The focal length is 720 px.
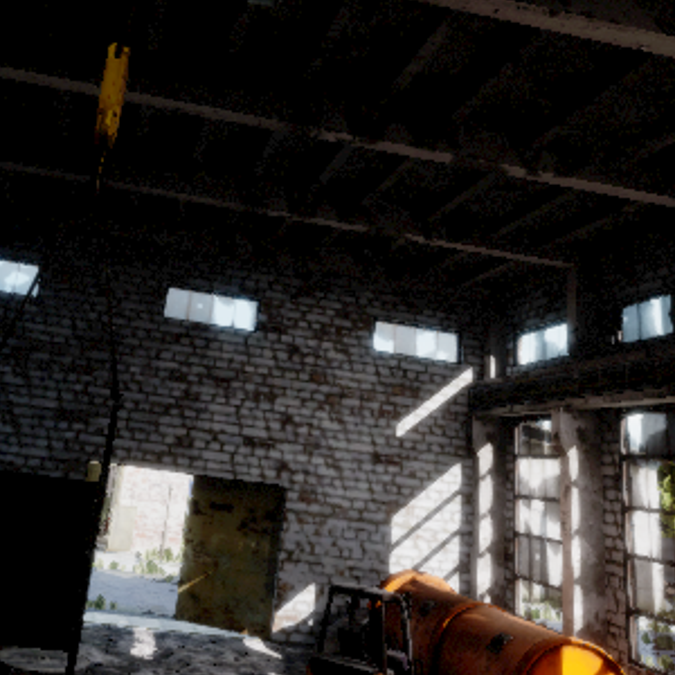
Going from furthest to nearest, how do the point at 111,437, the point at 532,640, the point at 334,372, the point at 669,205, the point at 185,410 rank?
the point at 334,372
the point at 185,410
the point at 669,205
the point at 532,640
the point at 111,437

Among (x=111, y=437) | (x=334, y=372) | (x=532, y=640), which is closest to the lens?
(x=111, y=437)

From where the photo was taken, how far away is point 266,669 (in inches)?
693

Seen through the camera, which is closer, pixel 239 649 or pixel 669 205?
pixel 669 205

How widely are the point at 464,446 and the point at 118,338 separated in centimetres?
1067

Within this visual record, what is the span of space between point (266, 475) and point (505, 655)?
8705 mm

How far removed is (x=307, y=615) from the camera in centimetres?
2068

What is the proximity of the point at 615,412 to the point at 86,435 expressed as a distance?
1324 centimetres

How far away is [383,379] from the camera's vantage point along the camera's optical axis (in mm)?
22355

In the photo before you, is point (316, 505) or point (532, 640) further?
point (316, 505)

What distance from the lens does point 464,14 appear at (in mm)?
10249

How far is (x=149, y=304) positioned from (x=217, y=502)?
238 inches

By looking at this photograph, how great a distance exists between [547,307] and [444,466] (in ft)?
18.1

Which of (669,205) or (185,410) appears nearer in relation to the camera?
(669,205)

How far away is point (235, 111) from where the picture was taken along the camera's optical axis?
1225 cm

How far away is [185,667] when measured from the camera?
16.8 metres

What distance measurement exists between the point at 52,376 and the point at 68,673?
699 inches

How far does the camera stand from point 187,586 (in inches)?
838

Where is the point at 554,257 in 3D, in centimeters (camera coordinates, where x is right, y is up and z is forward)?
(539, 217, 1923)

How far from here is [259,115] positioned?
1239 centimetres

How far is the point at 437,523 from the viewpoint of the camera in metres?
22.2

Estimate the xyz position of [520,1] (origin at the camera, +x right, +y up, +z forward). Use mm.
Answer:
(2298, 4280, 8968)

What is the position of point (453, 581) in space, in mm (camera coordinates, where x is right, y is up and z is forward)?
(2999, -6554, 22098)
